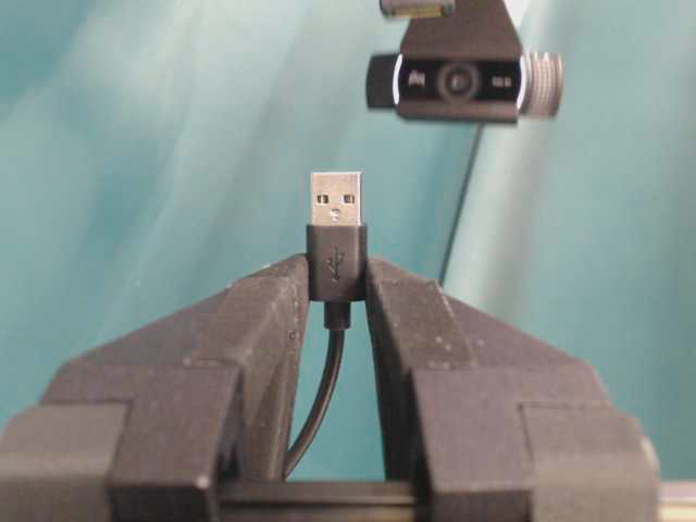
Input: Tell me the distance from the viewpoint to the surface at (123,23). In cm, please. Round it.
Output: About 29 cm.
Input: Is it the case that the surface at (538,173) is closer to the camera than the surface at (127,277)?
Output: No.
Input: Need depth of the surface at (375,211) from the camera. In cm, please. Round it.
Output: About 53 cm.
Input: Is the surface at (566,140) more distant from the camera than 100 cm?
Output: No.
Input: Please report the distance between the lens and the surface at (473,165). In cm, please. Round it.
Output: About 76 cm.
